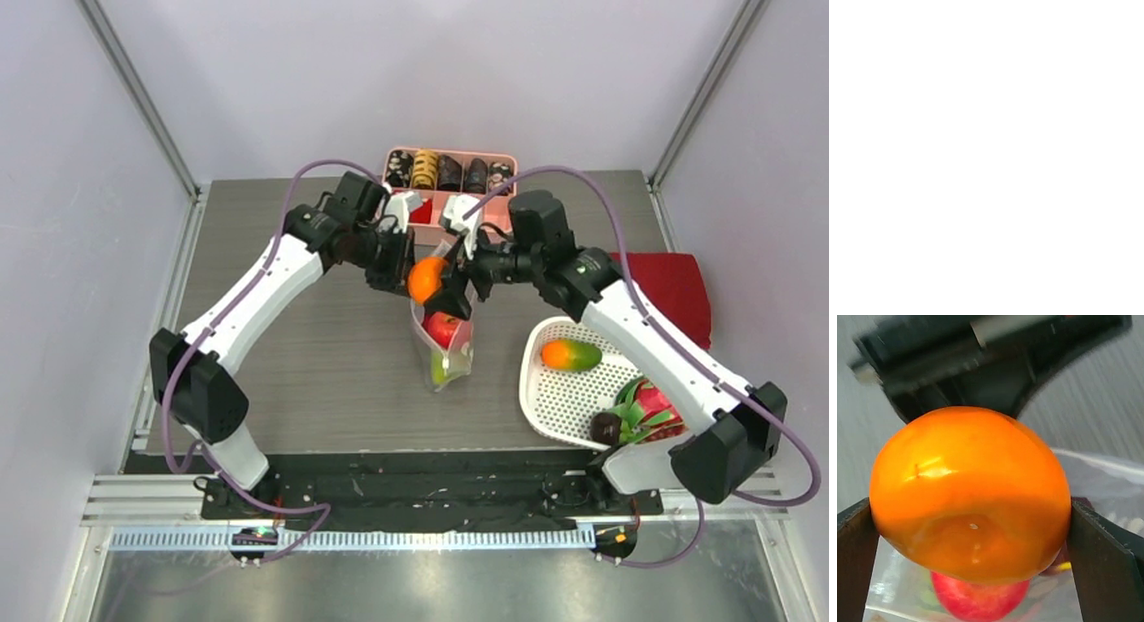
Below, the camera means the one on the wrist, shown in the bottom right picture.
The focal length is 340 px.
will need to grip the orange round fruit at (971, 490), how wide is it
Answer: approx. 7.8 centimeters
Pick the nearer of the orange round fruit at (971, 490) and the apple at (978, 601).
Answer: the orange round fruit
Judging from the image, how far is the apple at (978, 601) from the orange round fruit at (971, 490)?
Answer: approx. 14.1 centimeters
